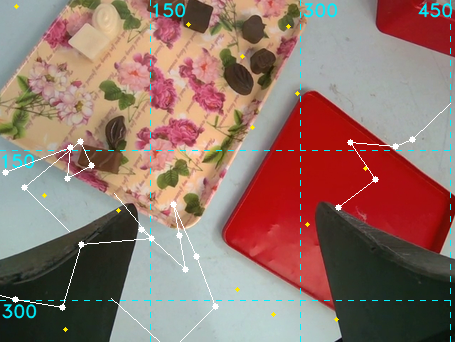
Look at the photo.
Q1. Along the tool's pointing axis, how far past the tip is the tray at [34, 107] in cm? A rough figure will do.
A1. approx. 15cm

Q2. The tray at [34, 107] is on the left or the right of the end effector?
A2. left

